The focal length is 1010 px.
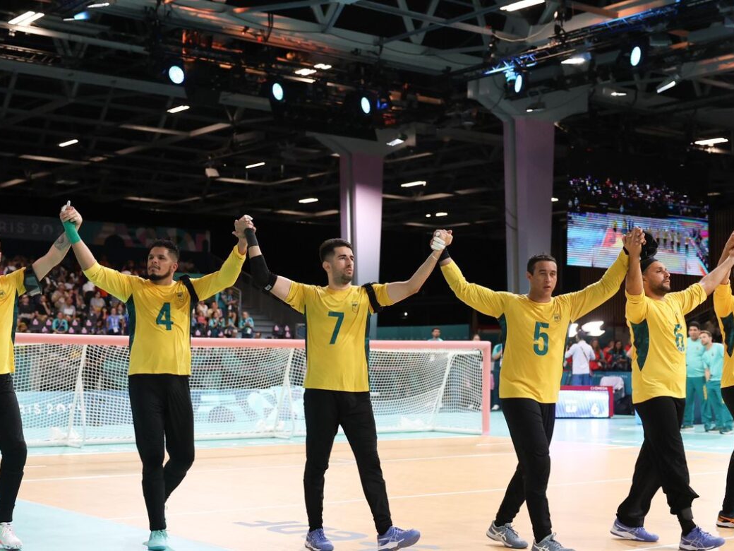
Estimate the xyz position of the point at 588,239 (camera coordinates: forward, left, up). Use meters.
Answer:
(22.55, -4.98, 0.80)

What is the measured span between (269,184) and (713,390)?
72.0 ft

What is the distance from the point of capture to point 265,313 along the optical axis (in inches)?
1457

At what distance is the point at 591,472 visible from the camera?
11401 millimetres

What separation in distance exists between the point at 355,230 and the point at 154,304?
1915 cm

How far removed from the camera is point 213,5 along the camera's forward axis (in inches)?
713

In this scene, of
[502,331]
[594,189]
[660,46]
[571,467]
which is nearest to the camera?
[502,331]

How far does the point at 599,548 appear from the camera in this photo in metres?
6.70

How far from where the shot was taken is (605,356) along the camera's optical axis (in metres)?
28.8

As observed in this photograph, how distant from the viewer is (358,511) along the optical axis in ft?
27.3

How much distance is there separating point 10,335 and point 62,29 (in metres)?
13.7

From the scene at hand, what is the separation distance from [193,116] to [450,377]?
39.6 feet

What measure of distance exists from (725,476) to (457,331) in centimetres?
2663

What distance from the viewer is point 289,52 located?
66.1ft

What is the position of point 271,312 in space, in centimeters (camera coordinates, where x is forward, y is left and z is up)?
(3694, 349, -135)

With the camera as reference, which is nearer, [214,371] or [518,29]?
[214,371]

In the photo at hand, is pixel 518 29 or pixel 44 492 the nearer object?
pixel 44 492

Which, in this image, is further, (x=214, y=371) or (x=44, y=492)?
(x=214, y=371)

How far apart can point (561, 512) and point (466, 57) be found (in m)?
14.8

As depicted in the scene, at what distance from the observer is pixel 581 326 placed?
3112 centimetres

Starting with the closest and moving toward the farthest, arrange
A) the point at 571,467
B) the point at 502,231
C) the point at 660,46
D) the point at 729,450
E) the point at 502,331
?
1. the point at 502,331
2. the point at 571,467
3. the point at 729,450
4. the point at 660,46
5. the point at 502,231

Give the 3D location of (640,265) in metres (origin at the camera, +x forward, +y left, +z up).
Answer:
(6.83, -1.86, 0.07)

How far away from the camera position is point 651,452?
687 centimetres
